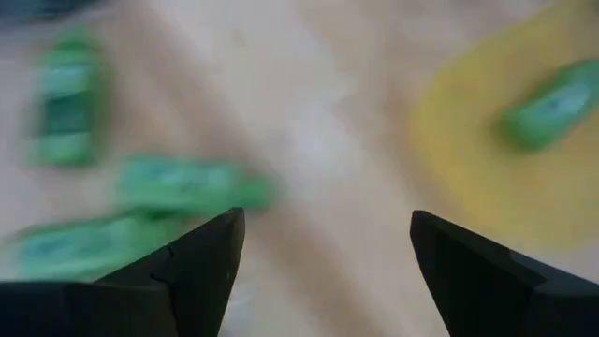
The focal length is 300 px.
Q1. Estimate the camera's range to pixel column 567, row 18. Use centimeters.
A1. around 26.0cm

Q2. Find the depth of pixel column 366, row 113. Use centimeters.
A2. around 23.9cm

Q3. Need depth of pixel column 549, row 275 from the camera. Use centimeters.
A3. around 6.2cm

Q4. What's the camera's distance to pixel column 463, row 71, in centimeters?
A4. around 24.8cm

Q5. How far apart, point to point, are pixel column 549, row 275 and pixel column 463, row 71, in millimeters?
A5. around 229mm

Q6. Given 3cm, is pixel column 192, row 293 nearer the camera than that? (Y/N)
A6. N

